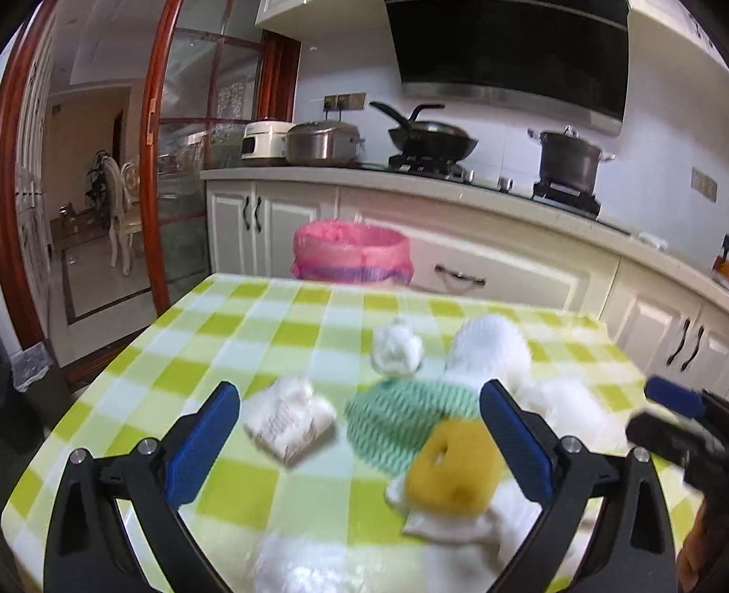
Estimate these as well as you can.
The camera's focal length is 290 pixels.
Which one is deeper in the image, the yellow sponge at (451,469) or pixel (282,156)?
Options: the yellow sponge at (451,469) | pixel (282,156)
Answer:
pixel (282,156)
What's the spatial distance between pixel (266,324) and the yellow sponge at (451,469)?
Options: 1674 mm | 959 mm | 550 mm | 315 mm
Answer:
315 mm
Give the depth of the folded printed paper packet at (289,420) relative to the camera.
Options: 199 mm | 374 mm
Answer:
199 mm
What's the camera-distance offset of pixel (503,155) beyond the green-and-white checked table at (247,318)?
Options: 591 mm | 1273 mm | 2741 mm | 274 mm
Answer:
591 mm
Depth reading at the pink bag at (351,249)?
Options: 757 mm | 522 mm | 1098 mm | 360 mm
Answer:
522 mm
